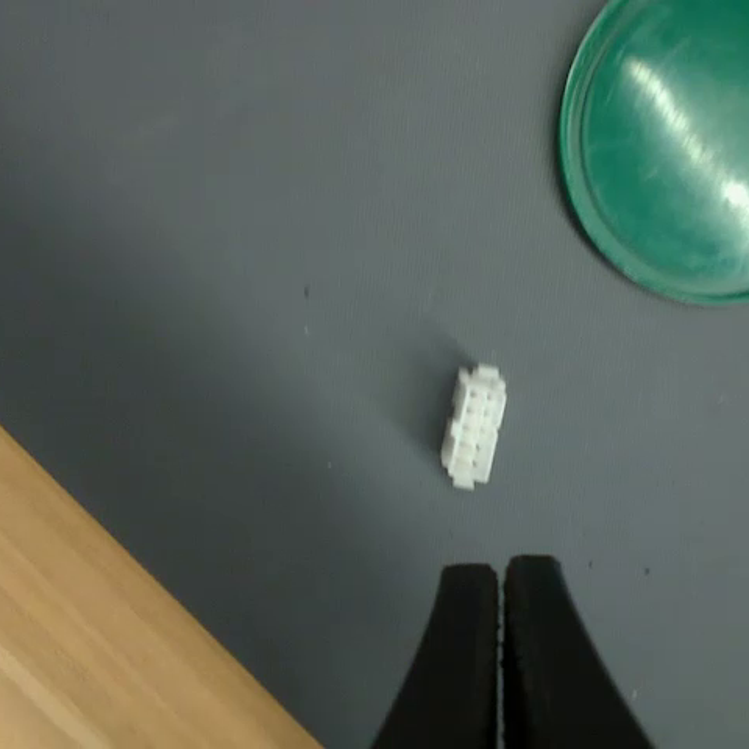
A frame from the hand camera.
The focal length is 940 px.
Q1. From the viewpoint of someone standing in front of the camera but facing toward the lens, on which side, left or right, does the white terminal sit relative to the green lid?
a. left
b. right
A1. b.

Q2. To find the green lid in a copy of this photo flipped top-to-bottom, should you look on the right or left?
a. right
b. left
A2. a.

